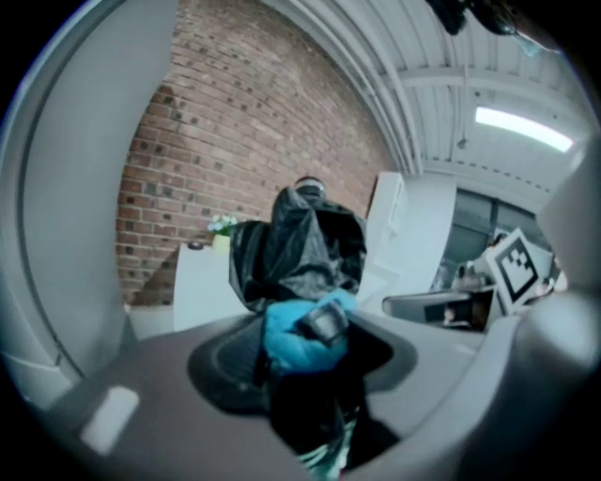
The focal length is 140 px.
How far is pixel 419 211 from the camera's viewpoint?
6.794 ft

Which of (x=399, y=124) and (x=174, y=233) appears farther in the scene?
(x=399, y=124)

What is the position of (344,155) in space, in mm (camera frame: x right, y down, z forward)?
(374, -760, 1124)

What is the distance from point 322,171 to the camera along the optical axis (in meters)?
1.02

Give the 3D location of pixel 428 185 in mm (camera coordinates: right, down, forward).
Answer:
(2257, -984, 1932)

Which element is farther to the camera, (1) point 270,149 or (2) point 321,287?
(1) point 270,149

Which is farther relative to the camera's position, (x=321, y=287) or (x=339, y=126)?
(x=339, y=126)

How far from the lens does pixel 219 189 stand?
610 millimetres

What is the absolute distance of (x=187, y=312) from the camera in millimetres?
231

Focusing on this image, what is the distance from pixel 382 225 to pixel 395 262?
1.30 metres

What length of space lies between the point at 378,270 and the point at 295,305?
1693mm

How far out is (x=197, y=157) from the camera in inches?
19.56

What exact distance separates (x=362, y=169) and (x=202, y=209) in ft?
4.99

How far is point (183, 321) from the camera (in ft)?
0.67

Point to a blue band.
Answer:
(291,337)

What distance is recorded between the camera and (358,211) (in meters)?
1.54

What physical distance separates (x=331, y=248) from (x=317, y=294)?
3.7cm

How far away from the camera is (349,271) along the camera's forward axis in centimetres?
11.7
